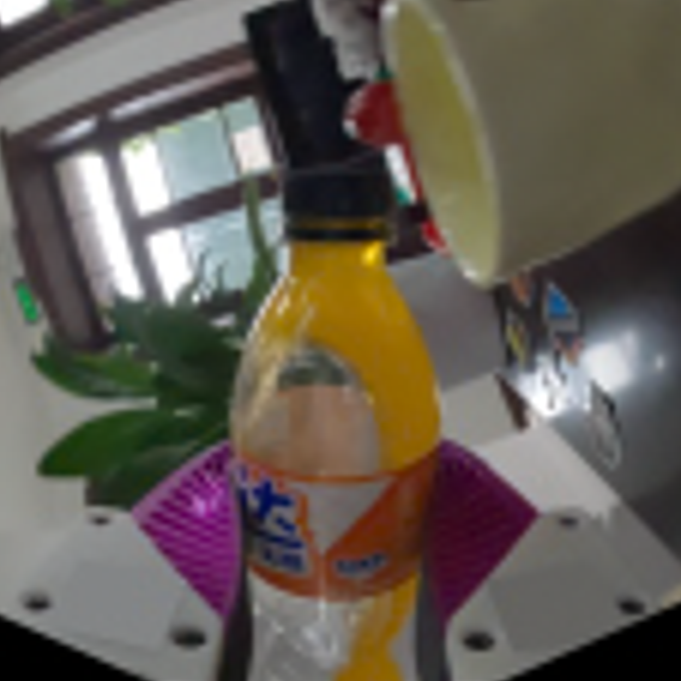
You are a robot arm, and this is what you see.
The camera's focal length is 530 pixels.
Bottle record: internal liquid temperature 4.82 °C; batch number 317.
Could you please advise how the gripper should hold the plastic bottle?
Please grip it gently and keep it upright so that the thin plastic isn't crushed.

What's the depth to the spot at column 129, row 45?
Close to 3.07 metres.

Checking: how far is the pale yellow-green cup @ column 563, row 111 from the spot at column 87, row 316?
roughly 4.33 metres

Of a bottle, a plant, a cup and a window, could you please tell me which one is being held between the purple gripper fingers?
Bottle

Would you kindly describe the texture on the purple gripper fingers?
Parallel raised ridges

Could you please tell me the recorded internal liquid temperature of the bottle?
4.82 °C

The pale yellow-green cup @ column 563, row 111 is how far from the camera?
It's roughly 0.12 metres from the lens.

